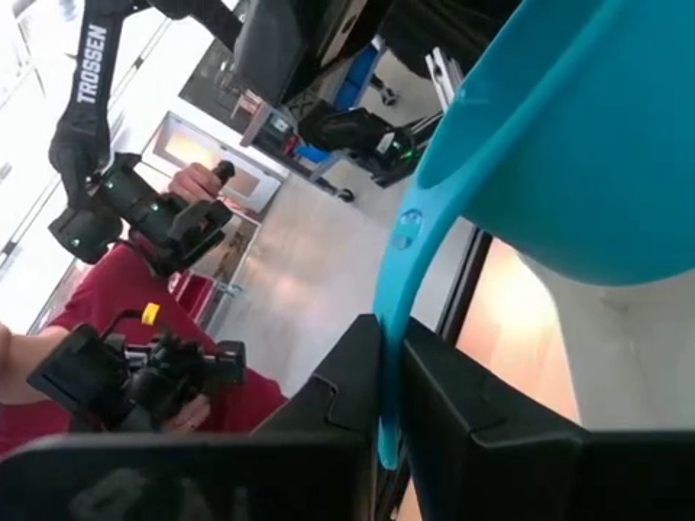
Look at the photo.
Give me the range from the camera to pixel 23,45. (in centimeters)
Maybe 342.0 centimeters.
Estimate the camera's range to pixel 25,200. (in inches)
151.3 inches.
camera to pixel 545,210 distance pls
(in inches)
4.2 inches from the camera.
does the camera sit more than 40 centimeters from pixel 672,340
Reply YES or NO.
NO
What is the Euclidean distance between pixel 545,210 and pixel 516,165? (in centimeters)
Just about 1.5 centimeters.
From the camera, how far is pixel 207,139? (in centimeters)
The depth is 435.1 centimeters.
